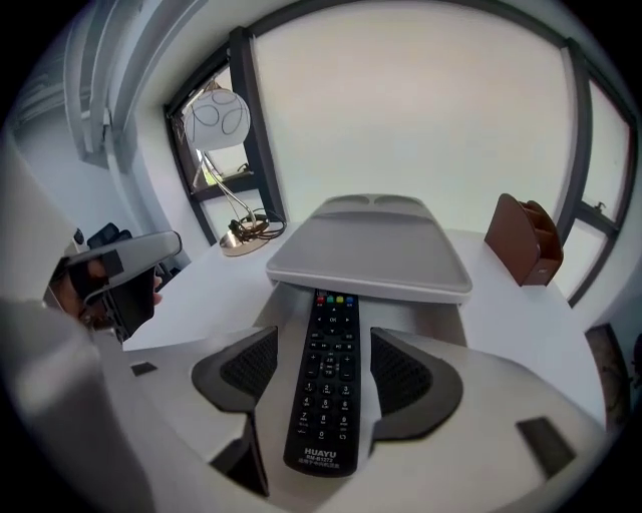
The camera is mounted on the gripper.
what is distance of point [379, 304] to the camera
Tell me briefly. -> Point [379, 304] lies at roughly 17.4 cm from the camera.
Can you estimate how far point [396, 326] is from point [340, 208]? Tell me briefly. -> The distance from point [340, 208] to point [396, 326] is 19.9 cm.
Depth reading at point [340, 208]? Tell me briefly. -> The camera sees point [340, 208] at a depth of 25.6 cm.
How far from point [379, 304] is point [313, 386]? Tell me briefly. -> The 3D distance between point [313, 386] and point [379, 304] comes to 11.8 cm.
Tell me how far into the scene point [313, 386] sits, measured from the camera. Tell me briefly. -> The picture puts point [313, 386] at a depth of 9.2 cm.
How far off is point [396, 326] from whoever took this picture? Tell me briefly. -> From the lens, point [396, 326] is about 14.5 cm away.
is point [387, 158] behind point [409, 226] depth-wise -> Yes
